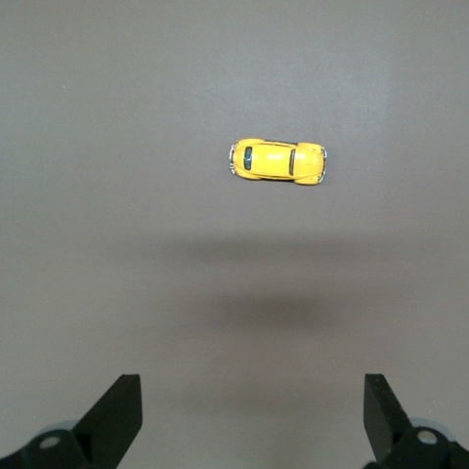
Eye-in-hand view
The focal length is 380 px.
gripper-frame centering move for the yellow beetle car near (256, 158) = left 1.4 cm, then up 12.9 cm
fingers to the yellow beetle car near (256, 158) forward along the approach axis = 27.5 cm
